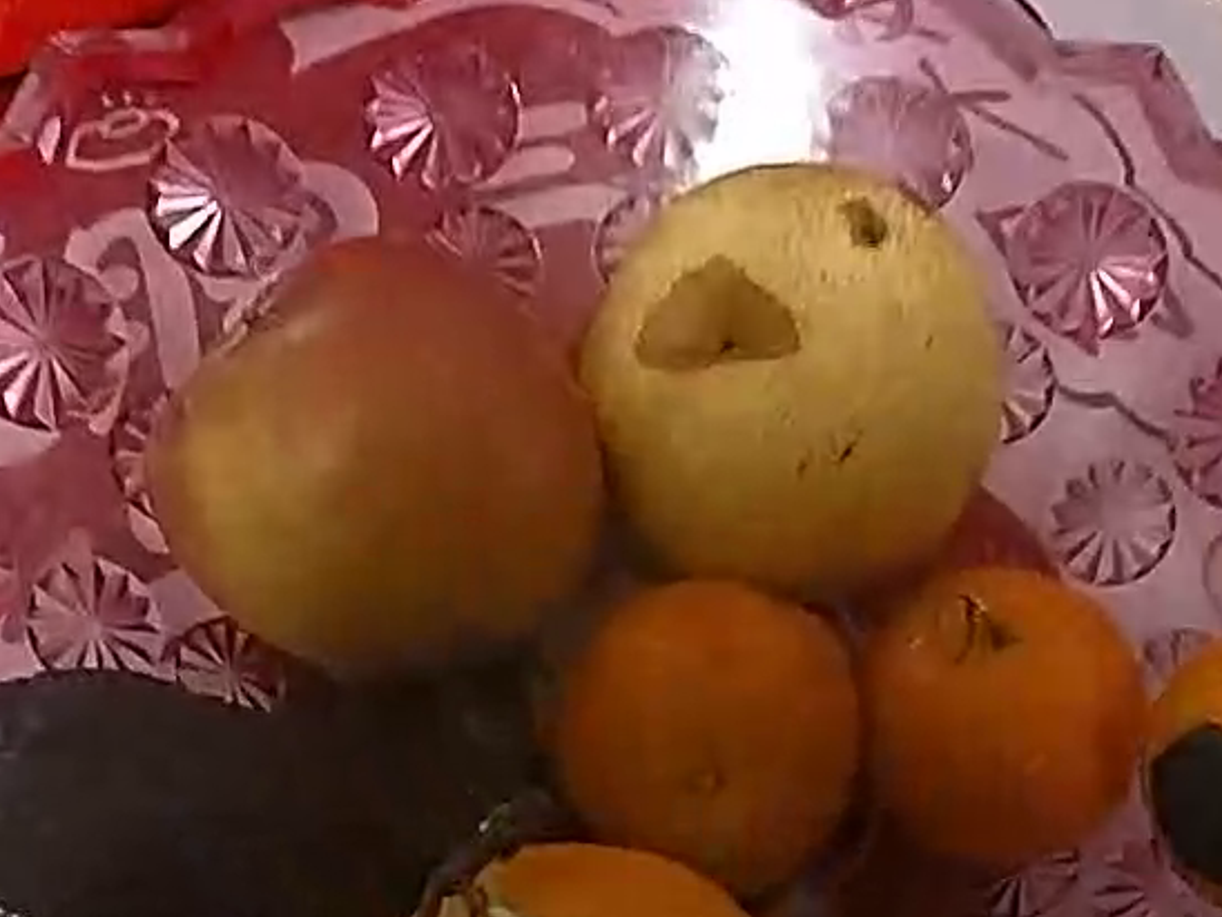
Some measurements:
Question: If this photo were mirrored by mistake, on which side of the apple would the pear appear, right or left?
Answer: left

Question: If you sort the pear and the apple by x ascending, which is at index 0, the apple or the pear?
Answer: the apple

